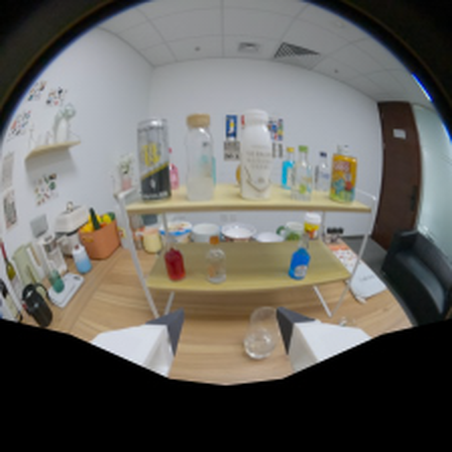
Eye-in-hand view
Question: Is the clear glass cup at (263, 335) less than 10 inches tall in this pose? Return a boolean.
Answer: True

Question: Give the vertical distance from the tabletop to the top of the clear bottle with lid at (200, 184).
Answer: Roughly 18.2 inches.

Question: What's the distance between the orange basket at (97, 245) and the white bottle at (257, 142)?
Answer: Roughly 29.8 inches.

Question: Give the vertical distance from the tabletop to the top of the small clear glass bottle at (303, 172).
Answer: Roughly 16.5 inches.

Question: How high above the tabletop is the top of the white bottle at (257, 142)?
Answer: Roughly 18.4 inches.

